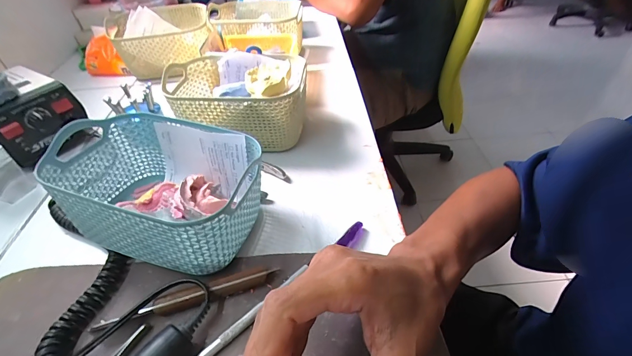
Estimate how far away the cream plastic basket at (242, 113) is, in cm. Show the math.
Endpoints: (161, 89), (306, 89)
Physical span ~ 19.2 cm
Span in the image = 306 - 161 = 145 px
Focal length ~ 320 px
Distance = focal length * physical span / span in the image = 320 * 19.2 / 145 = 42.4 cm
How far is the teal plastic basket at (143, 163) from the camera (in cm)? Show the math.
Endpoints: (37, 164), (259, 215)
Physical span ~ 21.3 cm
Span in the image = sqrt((259 - 37)**2 + (215 - 164)**2) = 228 px
Distance = focal length * physical span / span in the image = 320 * 21.3 / 228 = 29.9 cm
